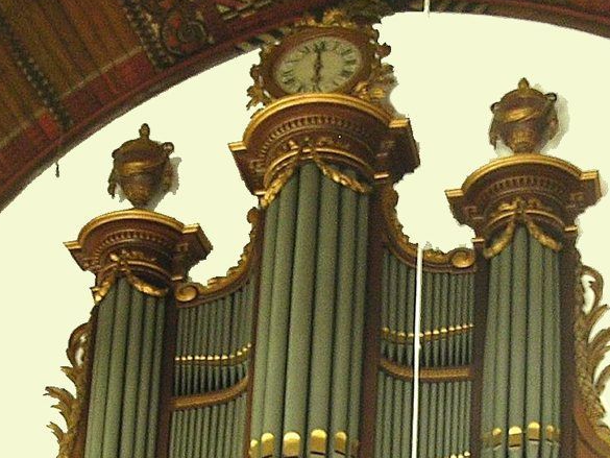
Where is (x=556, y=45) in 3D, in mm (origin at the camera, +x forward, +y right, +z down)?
(14637, 1071, -782)

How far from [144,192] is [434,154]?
4.29 feet

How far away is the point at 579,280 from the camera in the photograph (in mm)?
13297

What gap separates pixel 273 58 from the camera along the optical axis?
14469 millimetres

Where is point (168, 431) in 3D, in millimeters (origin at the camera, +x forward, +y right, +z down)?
(13563, -539, 798)

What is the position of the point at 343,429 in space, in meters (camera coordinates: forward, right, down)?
(12.73, 0.14, 0.74)

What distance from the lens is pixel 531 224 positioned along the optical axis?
43.7ft

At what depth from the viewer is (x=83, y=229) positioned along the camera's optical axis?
563 inches

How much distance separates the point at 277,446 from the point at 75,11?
3000 millimetres

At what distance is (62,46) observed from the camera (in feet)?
49.6

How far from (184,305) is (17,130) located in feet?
5.62

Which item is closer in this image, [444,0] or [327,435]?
[327,435]

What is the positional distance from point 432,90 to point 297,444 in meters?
2.42

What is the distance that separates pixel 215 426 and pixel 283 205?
926mm

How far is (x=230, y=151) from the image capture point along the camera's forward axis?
14.5 metres

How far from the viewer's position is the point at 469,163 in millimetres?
14208

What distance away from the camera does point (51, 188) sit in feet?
50.5

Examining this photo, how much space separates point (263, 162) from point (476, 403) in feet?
5.64

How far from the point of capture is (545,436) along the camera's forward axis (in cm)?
1251
